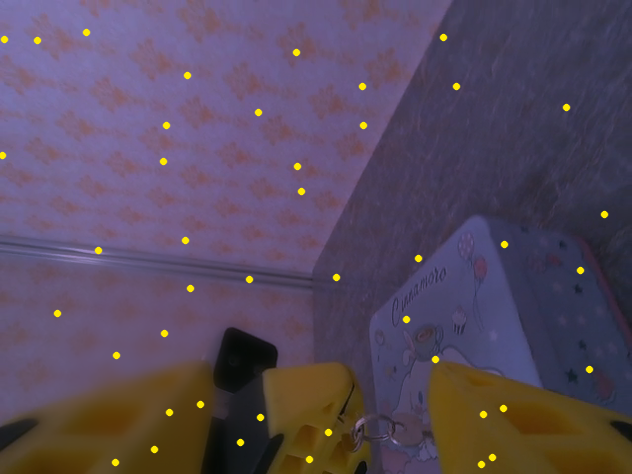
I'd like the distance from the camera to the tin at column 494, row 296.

Approx. 19.9 cm.

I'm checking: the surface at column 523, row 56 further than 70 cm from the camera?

No.

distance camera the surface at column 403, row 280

Approx. 46.3 cm.

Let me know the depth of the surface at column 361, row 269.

Approx. 60.4 cm.

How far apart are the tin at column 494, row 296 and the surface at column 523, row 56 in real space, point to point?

Approx. 22.4 cm.

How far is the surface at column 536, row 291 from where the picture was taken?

Approx. 19.6 cm.

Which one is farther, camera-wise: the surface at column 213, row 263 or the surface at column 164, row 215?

The surface at column 213, row 263.

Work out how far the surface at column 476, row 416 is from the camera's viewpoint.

Approx. 6.6 cm.

